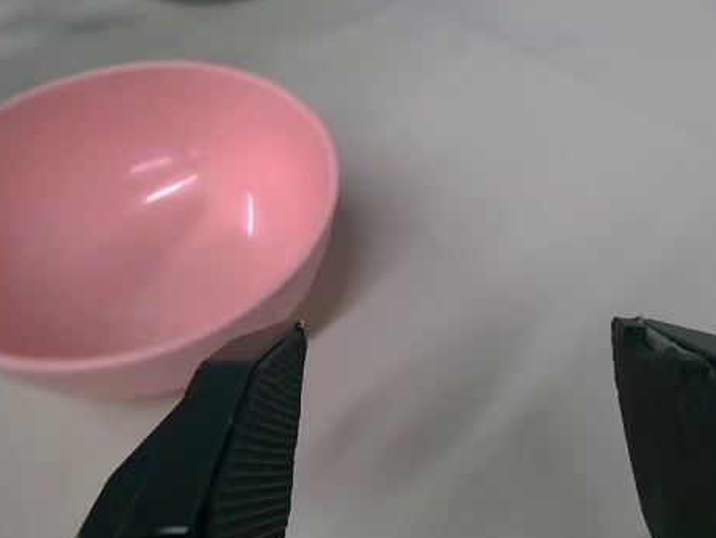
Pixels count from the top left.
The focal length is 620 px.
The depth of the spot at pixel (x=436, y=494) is 7.1 inches.
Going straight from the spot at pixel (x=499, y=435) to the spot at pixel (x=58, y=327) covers 6.0 inches.
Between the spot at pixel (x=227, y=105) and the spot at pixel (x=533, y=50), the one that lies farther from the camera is the spot at pixel (x=533, y=50).
